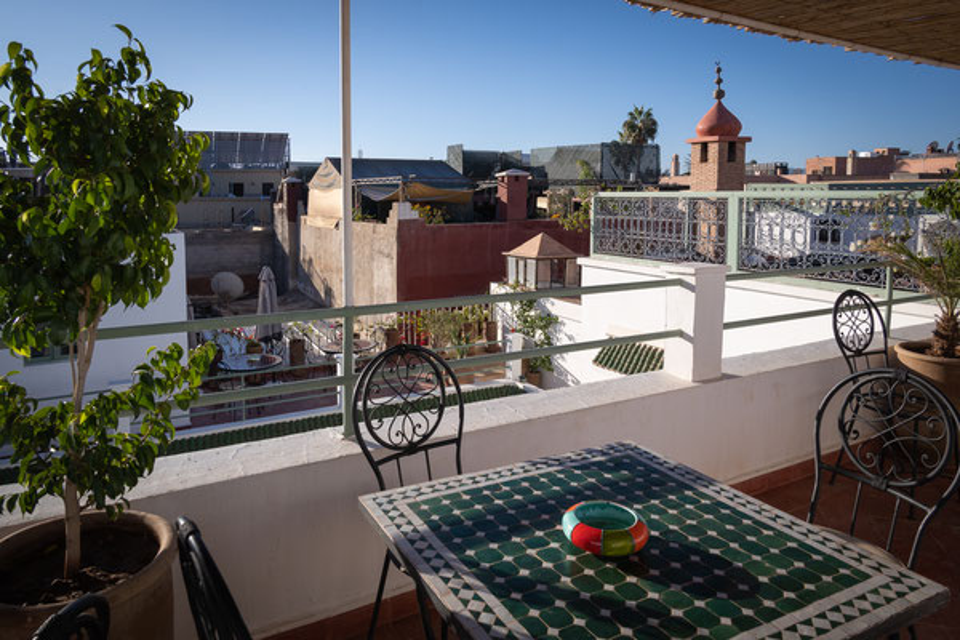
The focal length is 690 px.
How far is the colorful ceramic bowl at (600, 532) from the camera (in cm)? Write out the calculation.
Edges: (560, 521), (648, 536)
Real size ≈ 22.3 cm
Size in the image = √((648 − 560)² + (536 − 521)²) = 89 px
Distance = focal length × real size ÷ size in the image = 690 × 22.3 ÷ 89 = 172.9 cm
